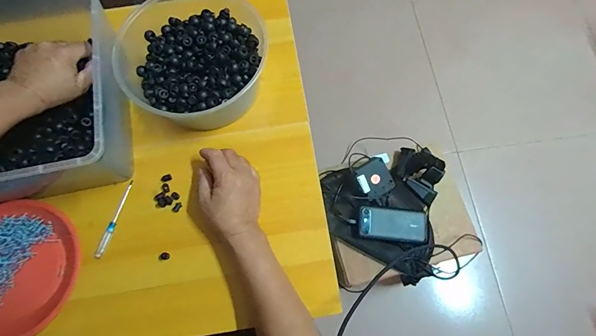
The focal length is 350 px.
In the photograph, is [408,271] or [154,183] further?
[408,271]

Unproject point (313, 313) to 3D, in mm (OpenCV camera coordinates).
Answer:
(22, 204, 493)

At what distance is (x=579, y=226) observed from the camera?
1.246 metres

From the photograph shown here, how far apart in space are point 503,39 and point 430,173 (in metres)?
1.064

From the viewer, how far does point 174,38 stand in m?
0.583

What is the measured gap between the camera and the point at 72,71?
514 mm

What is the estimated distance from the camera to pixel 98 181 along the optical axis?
0.539m

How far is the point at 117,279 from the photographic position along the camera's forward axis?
1.649 feet

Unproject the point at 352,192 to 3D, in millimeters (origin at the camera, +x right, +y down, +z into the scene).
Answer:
(127, 57, 820)

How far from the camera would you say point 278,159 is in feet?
1.827

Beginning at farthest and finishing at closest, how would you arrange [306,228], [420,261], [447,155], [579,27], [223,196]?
[579,27] → [447,155] → [420,261] → [306,228] → [223,196]

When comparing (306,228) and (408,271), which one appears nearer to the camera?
(306,228)

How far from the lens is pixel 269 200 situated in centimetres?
54.2

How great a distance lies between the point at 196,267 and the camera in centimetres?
51.3

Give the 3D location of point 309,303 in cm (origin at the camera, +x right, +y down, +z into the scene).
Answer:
(1.7, 19.3, 49.9)

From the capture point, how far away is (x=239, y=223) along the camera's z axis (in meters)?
0.484

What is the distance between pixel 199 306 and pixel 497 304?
2.924 feet

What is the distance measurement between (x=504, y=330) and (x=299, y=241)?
2.572 ft

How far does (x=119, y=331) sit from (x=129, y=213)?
0.538ft

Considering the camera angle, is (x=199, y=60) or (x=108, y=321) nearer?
(x=108, y=321)

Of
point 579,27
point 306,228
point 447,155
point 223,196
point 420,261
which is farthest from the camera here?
point 579,27

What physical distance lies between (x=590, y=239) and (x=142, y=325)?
141.4 centimetres

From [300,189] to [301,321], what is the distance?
0.196 metres
